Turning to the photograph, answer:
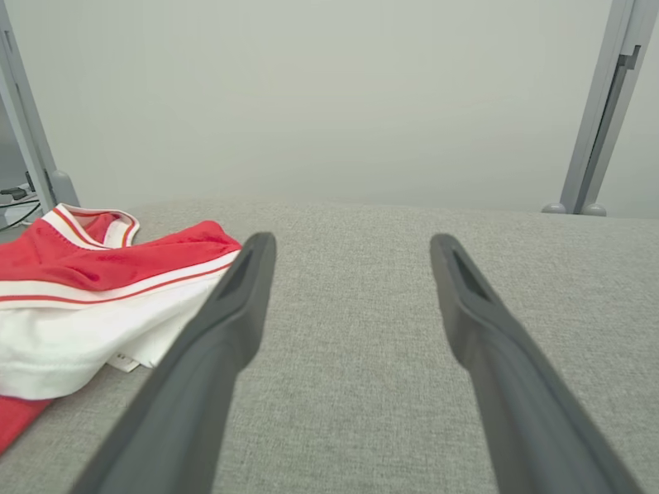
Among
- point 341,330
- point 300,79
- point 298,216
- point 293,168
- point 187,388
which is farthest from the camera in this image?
point 293,168

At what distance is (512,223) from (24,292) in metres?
0.377

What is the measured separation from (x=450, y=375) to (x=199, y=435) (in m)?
0.186

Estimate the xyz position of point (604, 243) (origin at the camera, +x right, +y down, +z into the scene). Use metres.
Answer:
(0.241, -0.002, 0.334)

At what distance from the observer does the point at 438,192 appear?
0.698 meters

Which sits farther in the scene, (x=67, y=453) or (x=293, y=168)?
(x=293, y=168)

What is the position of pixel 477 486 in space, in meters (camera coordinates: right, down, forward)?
(0.065, 0.105, 0.177)

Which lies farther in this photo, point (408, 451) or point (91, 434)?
point (91, 434)

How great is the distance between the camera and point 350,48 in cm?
60.0

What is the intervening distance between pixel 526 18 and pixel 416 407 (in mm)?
567

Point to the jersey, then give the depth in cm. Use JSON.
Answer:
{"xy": [44, 320], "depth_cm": 23.1}

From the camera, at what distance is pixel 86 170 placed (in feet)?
2.722

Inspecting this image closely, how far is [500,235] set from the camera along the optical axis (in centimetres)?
35.6

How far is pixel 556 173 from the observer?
637 millimetres

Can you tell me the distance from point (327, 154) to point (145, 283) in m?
0.475

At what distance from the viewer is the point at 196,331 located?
7.8cm

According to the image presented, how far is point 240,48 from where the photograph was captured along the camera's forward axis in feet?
2.086

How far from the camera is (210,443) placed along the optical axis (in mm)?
68
